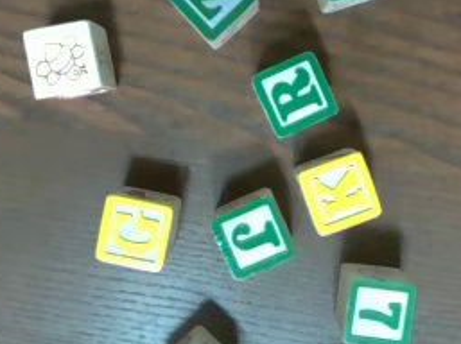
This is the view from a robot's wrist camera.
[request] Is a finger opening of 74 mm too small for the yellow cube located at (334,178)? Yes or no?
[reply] No.
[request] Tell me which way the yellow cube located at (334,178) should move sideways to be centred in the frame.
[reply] left
